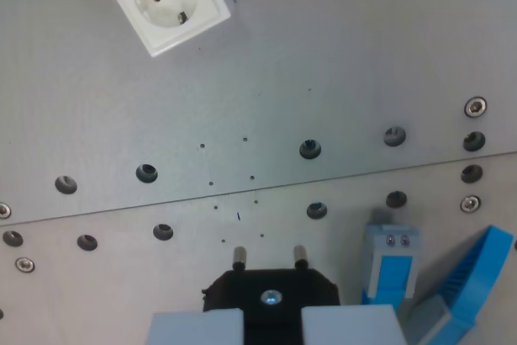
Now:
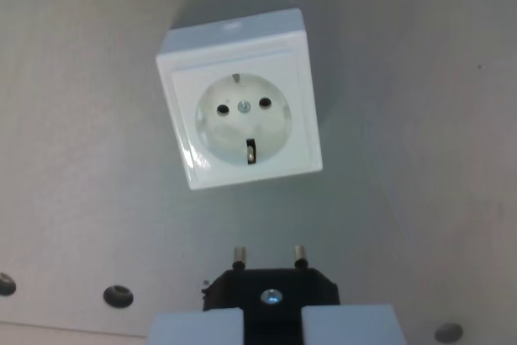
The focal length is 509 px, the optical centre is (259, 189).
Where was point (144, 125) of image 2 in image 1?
[120, 36]
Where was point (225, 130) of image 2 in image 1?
[163, 12]
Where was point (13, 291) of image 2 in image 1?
[76, 188]
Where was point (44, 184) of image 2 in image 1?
[70, 100]
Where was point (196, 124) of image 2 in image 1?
[136, 5]
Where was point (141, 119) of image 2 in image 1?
[116, 31]
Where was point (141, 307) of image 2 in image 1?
[166, 177]
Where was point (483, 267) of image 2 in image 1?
[399, 73]
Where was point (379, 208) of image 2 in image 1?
[303, 49]
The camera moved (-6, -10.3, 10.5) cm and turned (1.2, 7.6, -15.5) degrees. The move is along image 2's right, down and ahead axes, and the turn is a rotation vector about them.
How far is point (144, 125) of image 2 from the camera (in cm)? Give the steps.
Same point in image 1: (120, 36)
Lens distortion: small
Without the rotation = (120, 36) rotated by (-1.2, -7.6, 15.5) degrees = (94, 0)
Disparity in y = 0 - 125 = -125 px
Pixels from centre = 0 - 189 = -189 px
Depth = (focal length · move down - pixels from centre · move ahead) / disparity = (509 · (-10.3) - (-189) · 10.5) / (-125) = (-5242.7 - (-1984.5)) / (-125) = -3258.2 / (-125) = 26.1 cm
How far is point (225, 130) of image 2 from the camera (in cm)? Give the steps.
Same point in image 1: (163, 12)
Lens distortion: small
Without the rotation = (163, 12) rotated by (-1.2, -7.6, 15.5) degrees = (144, -10)
Disparity in y = -10 - 130 = -140 px
Pixels from centre = -10 - 189 = -199 px
Depth = (focal length · move down - pixels from centre · move ahead) / disparity = (509 · (-10.3) - (-199) · 10.5) / (-140) = (-5242.7 - (-2089.5)) / (-140) = -3153.2 / (-140) = 22.5 cm
